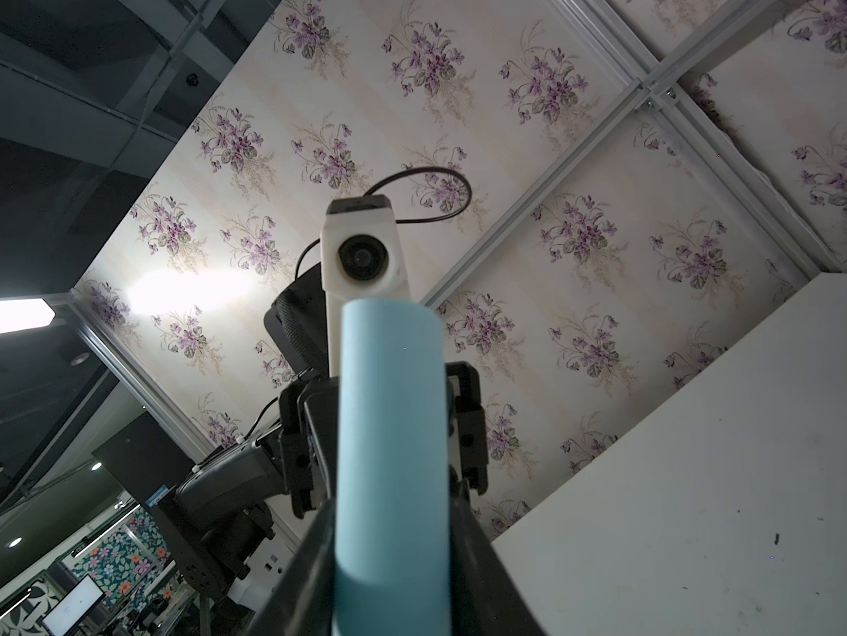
camera-to-paper @ 389,441 distance ... 80mm
Cam view up-or-down from the tool axis for the paper @ 389,441 ... up
